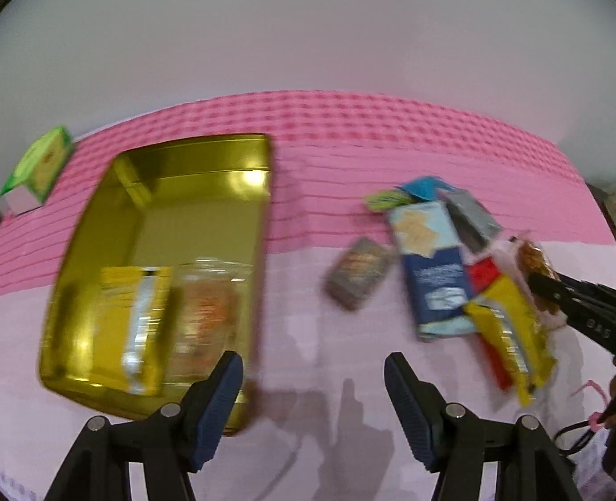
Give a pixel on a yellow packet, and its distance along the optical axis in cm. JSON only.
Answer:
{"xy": [132, 317], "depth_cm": 16.6}

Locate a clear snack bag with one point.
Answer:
[204,317]

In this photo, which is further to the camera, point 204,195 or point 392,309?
point 204,195

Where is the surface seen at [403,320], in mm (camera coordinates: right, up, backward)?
(74, -53, -197)

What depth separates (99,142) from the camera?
322 mm

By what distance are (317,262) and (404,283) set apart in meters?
0.074

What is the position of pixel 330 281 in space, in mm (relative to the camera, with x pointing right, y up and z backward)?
(16, -21, -189)

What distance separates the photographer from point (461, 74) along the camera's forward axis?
1.076ft

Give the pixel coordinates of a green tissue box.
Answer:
[41, 170]

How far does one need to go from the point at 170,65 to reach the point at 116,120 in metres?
0.144

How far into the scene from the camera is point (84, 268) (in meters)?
0.184

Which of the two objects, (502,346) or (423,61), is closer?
(502,346)

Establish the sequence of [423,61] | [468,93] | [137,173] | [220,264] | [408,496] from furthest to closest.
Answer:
[468,93], [423,61], [137,173], [220,264], [408,496]

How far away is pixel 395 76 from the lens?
349mm

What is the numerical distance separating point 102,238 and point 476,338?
13.88 inches

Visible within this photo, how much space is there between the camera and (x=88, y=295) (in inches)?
7.32

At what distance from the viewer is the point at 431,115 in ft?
1.166

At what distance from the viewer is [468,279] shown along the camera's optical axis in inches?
7.48

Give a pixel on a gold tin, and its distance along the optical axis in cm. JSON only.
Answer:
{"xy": [193, 223], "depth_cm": 23.7}

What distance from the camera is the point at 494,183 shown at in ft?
0.946

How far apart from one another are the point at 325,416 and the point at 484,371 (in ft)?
0.447
